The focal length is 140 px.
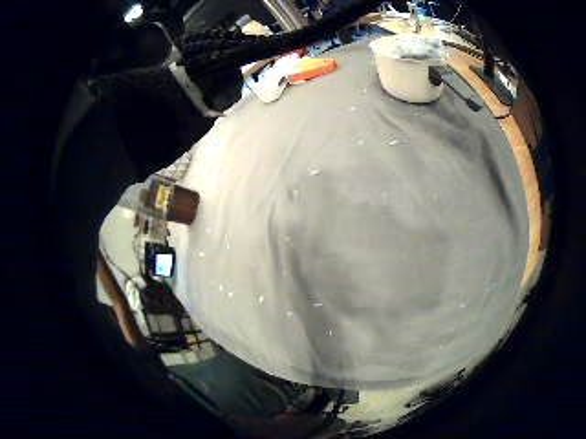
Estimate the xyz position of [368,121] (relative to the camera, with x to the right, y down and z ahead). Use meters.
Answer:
(0.107, -0.115, 0.175)

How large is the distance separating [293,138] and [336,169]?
10.9 cm

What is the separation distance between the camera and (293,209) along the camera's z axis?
0.20m

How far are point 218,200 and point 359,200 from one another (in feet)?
1.02

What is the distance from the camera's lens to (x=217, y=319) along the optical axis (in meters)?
0.22

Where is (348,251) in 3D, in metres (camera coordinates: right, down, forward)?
(0.059, 0.058, 0.147)

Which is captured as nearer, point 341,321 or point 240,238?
point 341,321

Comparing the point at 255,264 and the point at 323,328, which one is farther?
the point at 255,264

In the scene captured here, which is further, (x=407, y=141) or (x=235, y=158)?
(x=235, y=158)

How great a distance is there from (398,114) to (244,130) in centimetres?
36.2

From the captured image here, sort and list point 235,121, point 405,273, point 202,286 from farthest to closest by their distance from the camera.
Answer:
1. point 235,121
2. point 202,286
3. point 405,273

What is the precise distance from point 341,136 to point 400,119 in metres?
0.09

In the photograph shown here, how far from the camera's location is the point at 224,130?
1.490 feet

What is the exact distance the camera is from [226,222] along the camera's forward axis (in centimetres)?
27.9

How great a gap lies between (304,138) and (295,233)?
0.16 meters

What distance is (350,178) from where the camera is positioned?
0.17m

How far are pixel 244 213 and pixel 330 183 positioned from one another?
165mm

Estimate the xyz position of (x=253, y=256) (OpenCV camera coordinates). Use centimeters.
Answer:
(-6.8, 9.3, 21.5)

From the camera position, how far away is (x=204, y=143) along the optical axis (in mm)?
565

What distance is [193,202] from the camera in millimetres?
376

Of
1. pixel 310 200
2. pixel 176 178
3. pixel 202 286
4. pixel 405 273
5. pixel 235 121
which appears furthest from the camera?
pixel 176 178

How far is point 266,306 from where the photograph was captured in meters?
0.18

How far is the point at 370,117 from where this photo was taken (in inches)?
6.90
